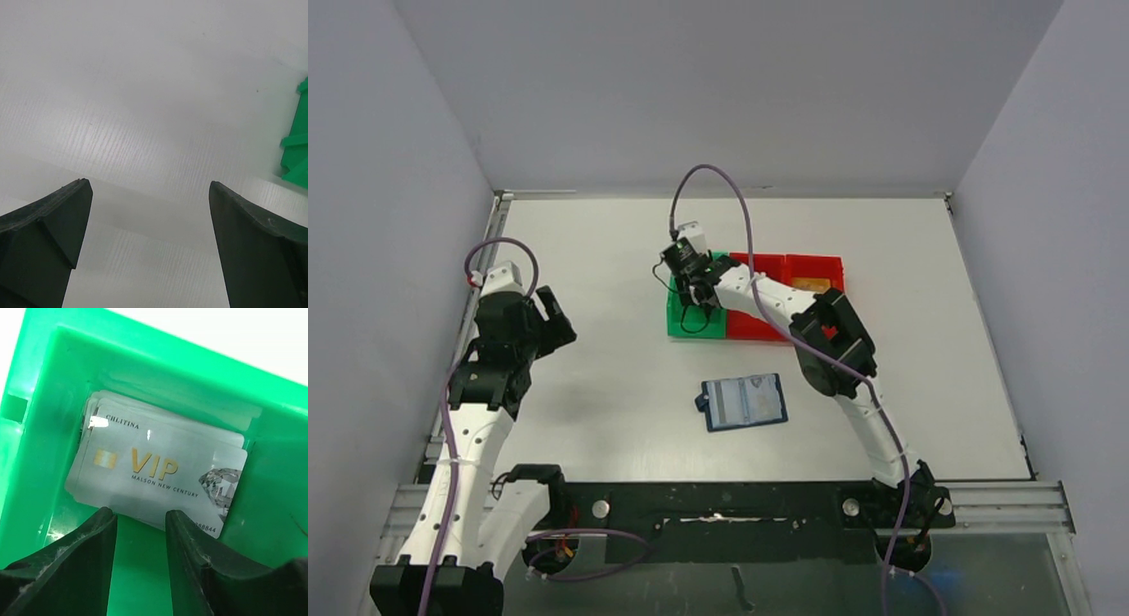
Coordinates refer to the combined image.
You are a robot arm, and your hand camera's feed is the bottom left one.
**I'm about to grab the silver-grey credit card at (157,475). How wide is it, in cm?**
5.1 centimetres

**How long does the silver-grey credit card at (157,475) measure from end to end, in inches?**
3.3 inches

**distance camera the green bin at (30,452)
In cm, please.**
10.3 centimetres

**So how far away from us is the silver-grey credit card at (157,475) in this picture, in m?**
0.152 metres

